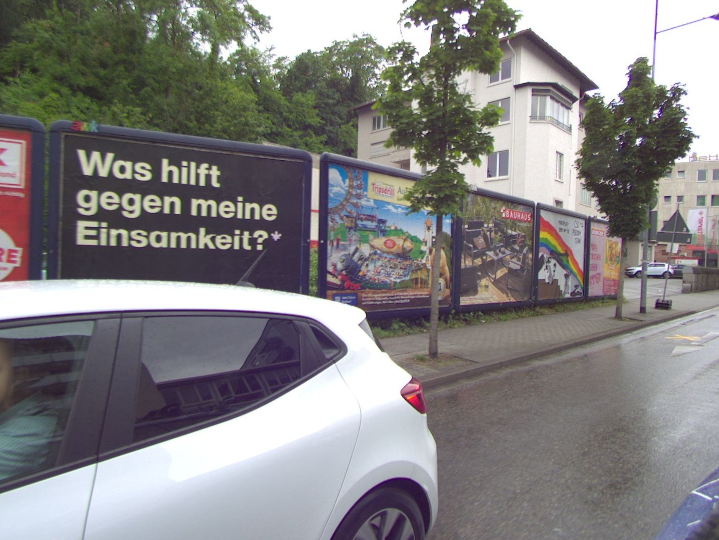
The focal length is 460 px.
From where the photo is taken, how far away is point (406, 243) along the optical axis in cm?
932

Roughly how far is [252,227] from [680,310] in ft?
50.4

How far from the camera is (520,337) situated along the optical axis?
30.4ft

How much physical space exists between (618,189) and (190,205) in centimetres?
1132

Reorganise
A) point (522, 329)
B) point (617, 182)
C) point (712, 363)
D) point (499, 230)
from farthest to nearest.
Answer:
point (617, 182)
point (499, 230)
point (522, 329)
point (712, 363)

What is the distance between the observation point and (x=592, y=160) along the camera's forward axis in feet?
41.8

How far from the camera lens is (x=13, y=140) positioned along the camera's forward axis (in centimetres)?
601

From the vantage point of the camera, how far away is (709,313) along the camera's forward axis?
53.6 ft

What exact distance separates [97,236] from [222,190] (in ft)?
6.26

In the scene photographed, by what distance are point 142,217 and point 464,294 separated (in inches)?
278

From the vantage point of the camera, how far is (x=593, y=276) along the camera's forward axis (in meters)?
16.3

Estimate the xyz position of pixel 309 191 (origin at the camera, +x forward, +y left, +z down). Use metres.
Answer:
(7.72, 0.86, -1.27)

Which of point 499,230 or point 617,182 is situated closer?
point 499,230

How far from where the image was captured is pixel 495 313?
11.7m

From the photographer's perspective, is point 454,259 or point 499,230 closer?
point 454,259

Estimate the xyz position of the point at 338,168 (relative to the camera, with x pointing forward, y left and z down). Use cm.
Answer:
(808, 37, -172)

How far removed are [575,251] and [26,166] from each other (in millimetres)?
14722

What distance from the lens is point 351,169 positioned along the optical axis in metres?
8.24

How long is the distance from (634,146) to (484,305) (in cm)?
566

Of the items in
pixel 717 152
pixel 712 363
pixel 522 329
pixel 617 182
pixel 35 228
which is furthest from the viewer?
pixel 717 152

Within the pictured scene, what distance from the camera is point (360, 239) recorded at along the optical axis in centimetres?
843

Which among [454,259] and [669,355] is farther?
[454,259]

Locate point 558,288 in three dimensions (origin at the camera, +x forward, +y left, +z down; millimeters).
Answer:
(14396, -6090, 550)
